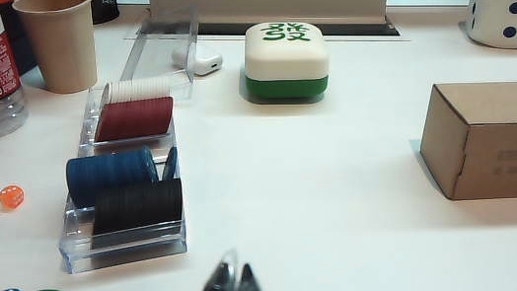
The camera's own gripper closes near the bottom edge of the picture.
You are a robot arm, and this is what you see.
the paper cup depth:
437mm
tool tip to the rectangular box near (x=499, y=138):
275mm
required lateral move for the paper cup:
Left
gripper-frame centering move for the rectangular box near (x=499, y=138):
Right 163mm, down 95mm
